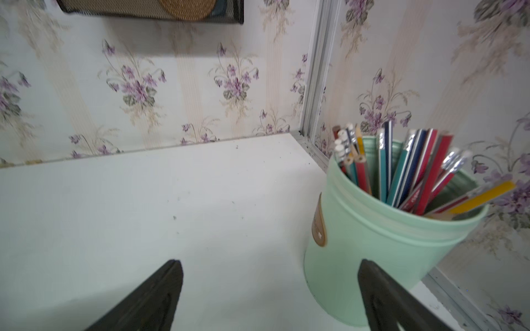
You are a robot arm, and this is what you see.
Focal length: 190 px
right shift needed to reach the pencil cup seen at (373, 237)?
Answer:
Yep.
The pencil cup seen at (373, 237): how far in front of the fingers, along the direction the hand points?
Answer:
Around 3.3 centimetres.
